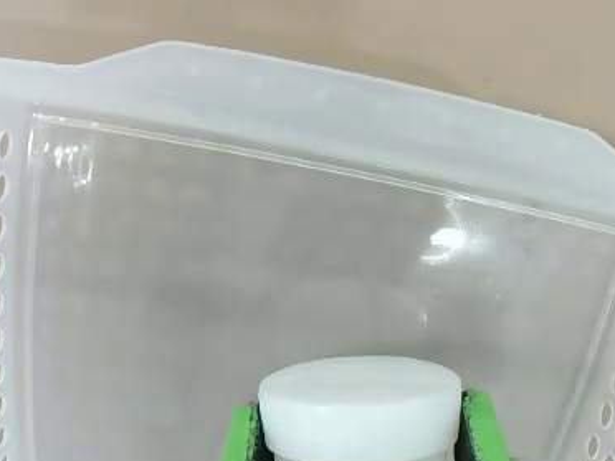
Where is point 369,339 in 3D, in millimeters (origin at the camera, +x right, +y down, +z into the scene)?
(18, 32, 175)

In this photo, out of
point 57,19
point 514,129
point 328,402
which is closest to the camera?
point 514,129

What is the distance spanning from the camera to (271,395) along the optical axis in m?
0.133

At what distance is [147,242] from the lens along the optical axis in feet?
0.563

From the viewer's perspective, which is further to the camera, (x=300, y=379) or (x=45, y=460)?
(x=45, y=460)

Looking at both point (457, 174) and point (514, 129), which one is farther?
point (457, 174)

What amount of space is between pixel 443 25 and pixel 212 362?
120mm

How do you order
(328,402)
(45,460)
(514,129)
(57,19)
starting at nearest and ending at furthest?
1. (514,129)
2. (328,402)
3. (57,19)
4. (45,460)

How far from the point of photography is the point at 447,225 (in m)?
0.168

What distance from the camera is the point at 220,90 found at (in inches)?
3.55

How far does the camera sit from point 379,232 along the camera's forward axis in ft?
0.555

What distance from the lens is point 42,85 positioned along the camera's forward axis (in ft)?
0.303

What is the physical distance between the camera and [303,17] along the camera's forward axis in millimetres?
159

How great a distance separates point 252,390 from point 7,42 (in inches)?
5.20

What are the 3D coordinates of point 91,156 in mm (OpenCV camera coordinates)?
(-63, -22, 167)

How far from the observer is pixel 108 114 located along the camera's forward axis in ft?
0.534

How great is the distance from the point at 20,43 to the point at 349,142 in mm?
124

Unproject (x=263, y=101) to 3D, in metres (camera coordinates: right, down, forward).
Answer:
(-0.007, -0.020, 0.090)

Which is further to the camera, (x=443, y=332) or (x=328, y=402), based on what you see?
(x=443, y=332)

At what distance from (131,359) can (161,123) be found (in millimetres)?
73

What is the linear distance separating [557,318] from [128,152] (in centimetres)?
13.8

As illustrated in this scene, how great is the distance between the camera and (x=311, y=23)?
0.159 m

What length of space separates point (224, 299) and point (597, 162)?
0.379ft
